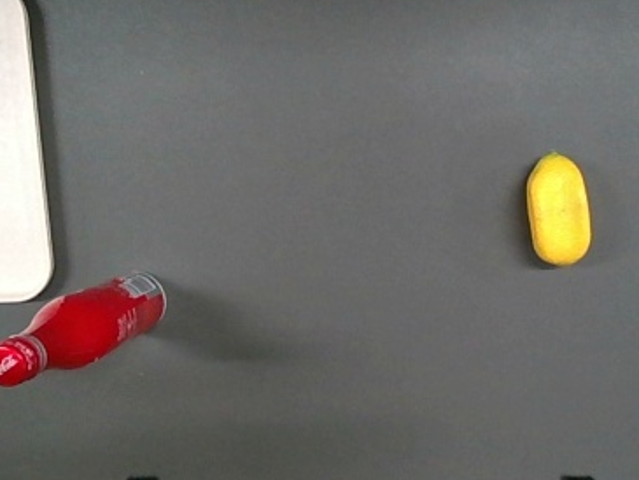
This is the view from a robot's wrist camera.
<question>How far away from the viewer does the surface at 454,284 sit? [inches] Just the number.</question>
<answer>22.0</answer>
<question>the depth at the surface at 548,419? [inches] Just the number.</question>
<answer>22.1</answer>
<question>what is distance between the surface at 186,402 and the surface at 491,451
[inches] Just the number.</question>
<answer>10.6</answer>
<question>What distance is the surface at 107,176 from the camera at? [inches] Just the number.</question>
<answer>23.2</answer>
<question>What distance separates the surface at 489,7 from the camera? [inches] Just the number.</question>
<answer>21.0</answer>
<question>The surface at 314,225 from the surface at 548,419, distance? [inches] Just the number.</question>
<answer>10.3</answer>
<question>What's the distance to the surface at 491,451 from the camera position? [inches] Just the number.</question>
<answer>22.5</answer>
